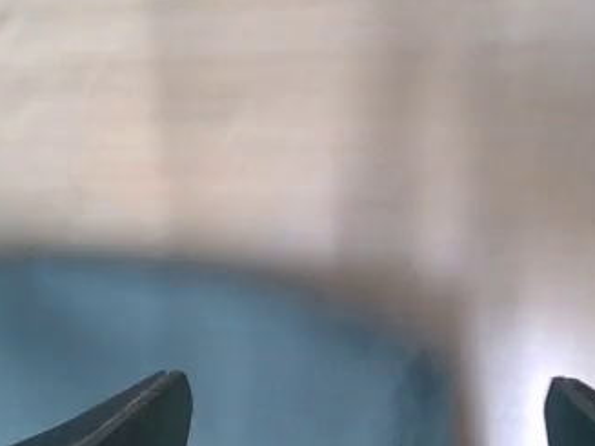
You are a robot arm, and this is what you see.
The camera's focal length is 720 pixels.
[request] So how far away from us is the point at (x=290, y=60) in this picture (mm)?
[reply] 219
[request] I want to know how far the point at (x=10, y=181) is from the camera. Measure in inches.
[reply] 10.7
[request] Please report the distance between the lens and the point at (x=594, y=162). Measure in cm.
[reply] 18.7
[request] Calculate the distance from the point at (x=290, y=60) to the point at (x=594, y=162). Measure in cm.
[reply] 9.3
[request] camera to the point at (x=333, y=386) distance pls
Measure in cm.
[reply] 21.5
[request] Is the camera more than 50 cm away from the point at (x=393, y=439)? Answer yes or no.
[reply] no
